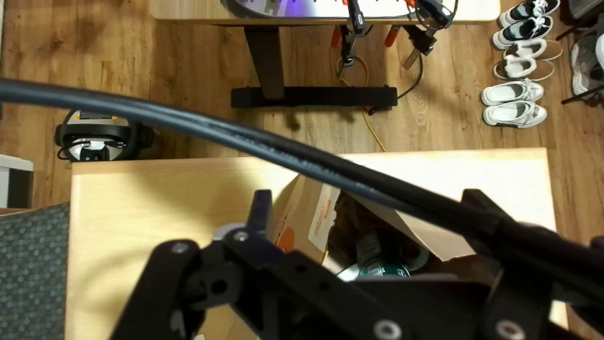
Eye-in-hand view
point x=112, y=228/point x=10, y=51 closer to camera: Point x=112, y=228
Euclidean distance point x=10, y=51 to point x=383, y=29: 158 centimeters
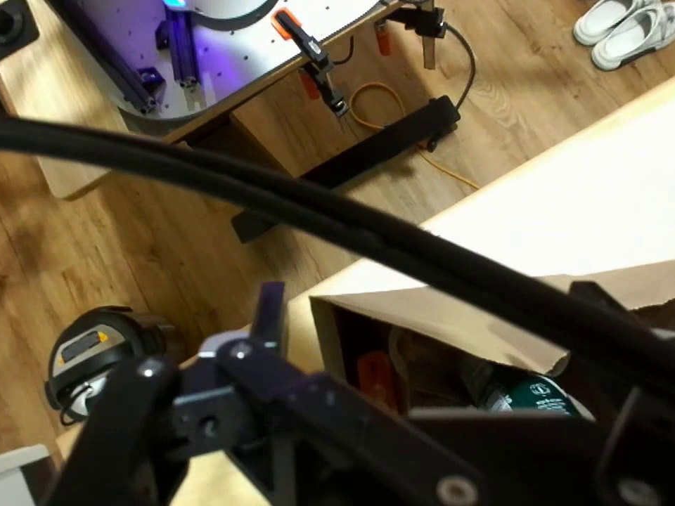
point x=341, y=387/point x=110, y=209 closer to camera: Point x=341, y=387
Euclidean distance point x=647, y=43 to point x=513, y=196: 104 centimeters
